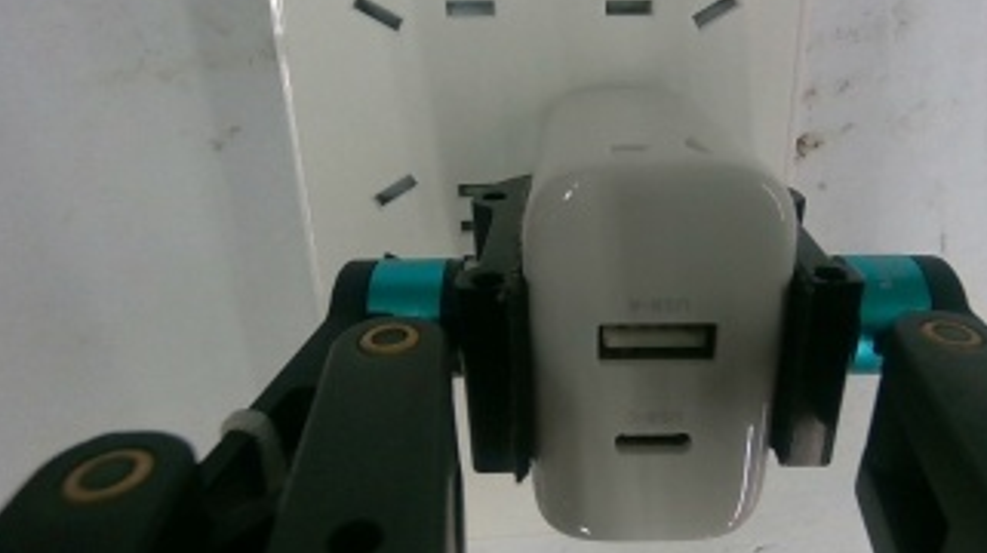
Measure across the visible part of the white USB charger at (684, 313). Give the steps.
Actual size: about 3.1 cm
Edge pixels: (530, 313), (782, 313)
Size in the image = 782 - 530 = 252 px
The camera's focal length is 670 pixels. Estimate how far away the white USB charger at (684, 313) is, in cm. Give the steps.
Depth = focal length * actual size / size in the image = 670 * 3.1 / 252 = 8.2 cm
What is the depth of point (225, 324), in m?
0.15
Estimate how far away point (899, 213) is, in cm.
15.6
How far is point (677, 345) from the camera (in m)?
0.08
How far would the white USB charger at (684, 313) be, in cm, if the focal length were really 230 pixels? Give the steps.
Depth = focal length * actual size / size in the image = 230 * 3.1 / 252 = 2.8 cm
